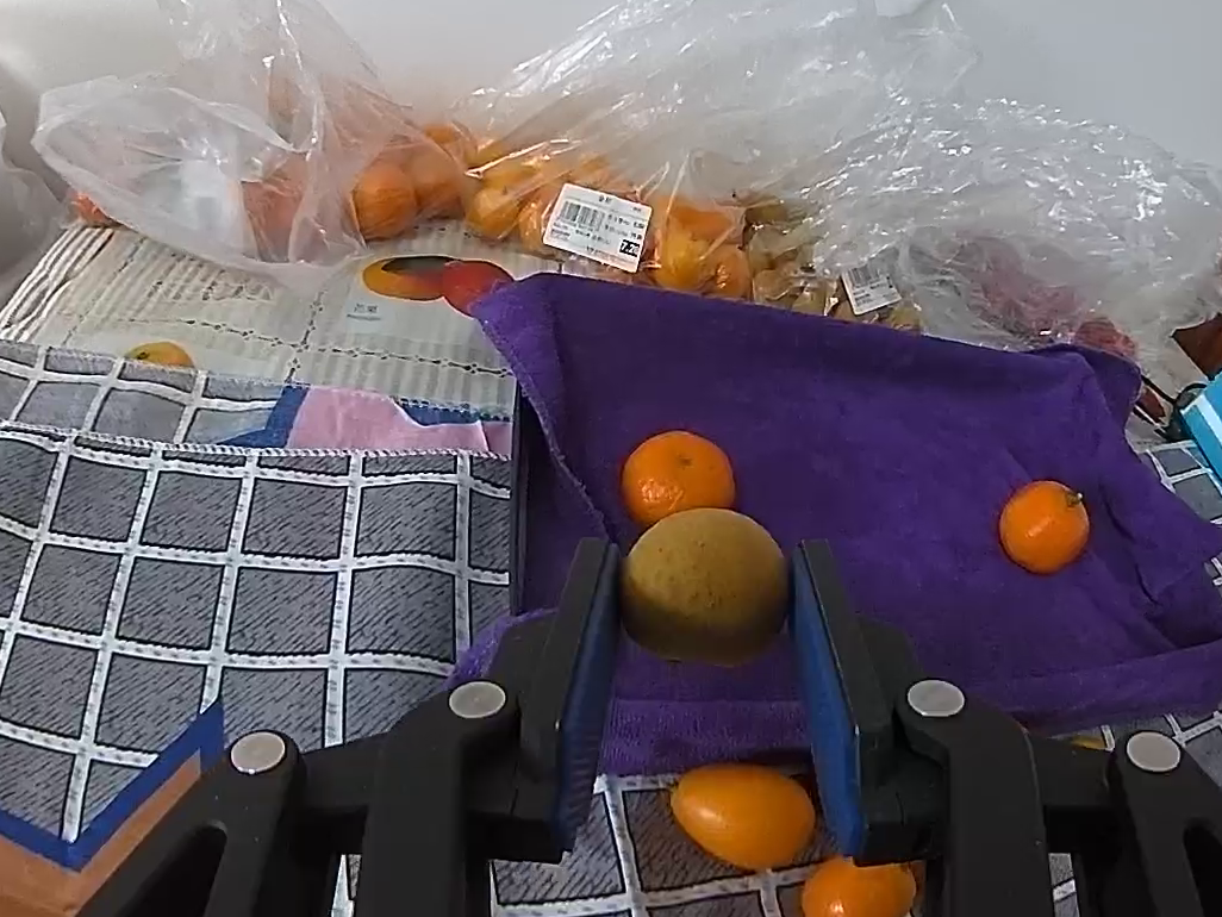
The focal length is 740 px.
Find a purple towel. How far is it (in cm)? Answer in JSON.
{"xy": [883, 442], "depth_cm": 35.4}
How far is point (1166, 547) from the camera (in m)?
0.313
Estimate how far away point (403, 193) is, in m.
0.366
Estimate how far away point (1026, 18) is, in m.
0.442
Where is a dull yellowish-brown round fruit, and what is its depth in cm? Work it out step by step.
Pixel: (704, 581)
Edges: (621, 587), (787, 587)
Size in the image = 787 - 621 = 166 px
True size ≈ 2.5 cm
Depth = focal length · true size / size in the image = 740 · 2.5 / 166 = 11.1 cm
